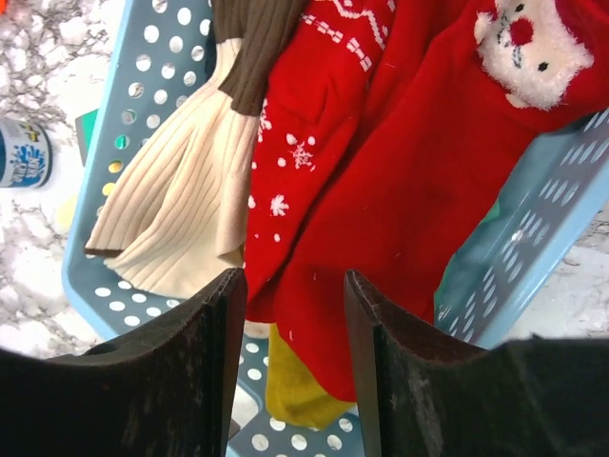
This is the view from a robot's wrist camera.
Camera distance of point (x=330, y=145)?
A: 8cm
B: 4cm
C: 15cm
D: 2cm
C

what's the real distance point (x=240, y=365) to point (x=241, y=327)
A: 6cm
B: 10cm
B

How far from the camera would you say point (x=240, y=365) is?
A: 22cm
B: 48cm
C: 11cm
A

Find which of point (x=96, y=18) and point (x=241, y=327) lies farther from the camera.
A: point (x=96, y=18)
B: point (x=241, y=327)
A

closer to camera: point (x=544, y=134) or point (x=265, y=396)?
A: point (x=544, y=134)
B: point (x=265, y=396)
A

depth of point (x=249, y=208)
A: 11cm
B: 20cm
B

